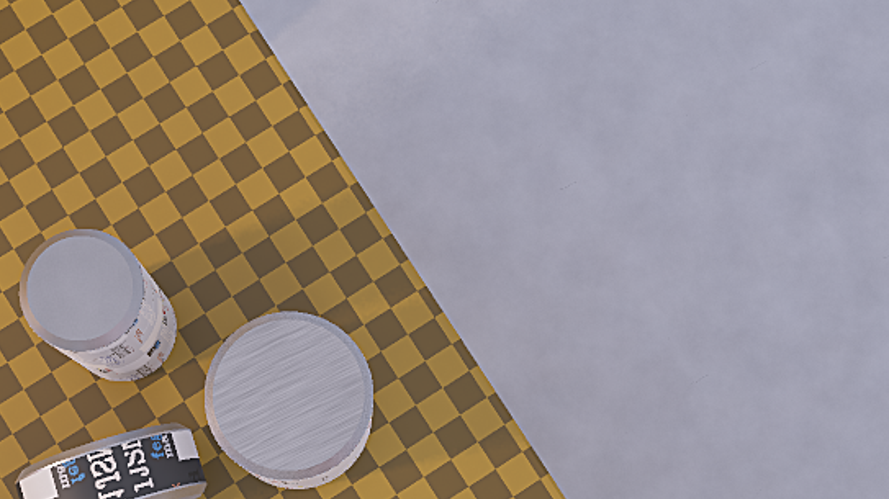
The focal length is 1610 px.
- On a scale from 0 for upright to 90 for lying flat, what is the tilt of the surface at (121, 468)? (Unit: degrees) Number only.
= 74
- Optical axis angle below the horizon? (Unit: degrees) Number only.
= 79
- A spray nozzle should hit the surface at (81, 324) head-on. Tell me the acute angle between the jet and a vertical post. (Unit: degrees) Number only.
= 0
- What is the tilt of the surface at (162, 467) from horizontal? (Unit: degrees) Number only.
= 42
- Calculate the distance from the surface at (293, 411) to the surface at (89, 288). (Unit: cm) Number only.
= 10.2
